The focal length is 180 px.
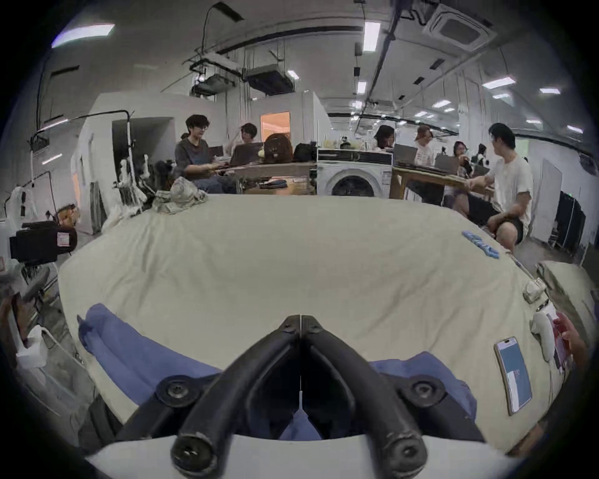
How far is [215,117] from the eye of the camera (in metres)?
4.580

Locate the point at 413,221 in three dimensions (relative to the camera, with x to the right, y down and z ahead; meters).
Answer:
(0.452, -0.071, 0.611)

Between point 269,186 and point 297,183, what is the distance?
1.176 ft

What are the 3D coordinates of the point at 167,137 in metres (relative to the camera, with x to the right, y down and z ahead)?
(-3.695, -2.874, 3.504)

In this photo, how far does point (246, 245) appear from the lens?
0.475 metres

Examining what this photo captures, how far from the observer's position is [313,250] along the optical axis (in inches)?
17.46

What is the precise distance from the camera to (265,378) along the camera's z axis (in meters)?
0.060

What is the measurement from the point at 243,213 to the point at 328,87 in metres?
7.903

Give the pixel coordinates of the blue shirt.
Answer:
(129, 353)

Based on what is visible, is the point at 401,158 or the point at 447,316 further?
the point at 401,158

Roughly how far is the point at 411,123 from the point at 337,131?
341.8cm

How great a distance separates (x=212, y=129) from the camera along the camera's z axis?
4.627 m

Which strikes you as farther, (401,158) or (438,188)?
(438,188)

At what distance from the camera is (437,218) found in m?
0.657

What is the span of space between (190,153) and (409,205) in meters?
1.882

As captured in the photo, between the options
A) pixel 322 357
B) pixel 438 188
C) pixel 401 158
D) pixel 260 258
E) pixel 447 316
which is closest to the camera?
pixel 322 357

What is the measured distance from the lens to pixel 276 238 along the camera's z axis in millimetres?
512

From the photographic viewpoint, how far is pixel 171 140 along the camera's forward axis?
3.541 metres
